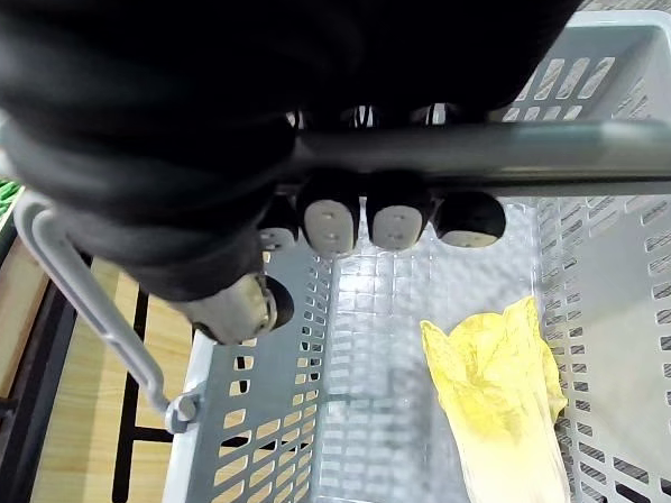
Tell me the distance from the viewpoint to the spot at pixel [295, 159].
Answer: 8.6 cm
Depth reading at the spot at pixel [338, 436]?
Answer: 31.2 cm
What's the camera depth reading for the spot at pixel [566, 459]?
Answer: 25.4 cm
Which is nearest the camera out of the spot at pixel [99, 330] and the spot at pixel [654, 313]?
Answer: The spot at pixel [99, 330]
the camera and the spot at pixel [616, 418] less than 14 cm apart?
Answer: No
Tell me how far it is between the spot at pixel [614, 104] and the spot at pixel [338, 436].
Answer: 32.9 cm
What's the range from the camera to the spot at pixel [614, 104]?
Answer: 21.5 cm
